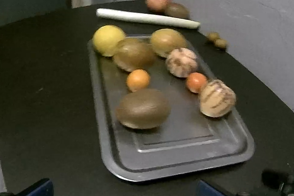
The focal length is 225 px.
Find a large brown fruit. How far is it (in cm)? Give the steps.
Position in the image: (142, 108)
Edge pixels: (115, 115), (169, 104)
Size in the image = sqrt((169 - 115)**2 + (115 - 104)**2) = 55 px
True size ~ 6.9 cm
Depth = focal length * true size / size in the image = 225 * 6.9 / 55 = 28.2 cm
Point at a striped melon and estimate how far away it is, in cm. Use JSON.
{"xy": [217, 97], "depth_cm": 29.4}
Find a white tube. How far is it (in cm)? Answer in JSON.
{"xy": [147, 17], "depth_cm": 49.2}
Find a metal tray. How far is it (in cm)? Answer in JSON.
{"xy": [183, 158], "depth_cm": 27.8}
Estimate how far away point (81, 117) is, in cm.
31.1
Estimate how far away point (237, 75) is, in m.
0.409
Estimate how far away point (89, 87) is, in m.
0.349
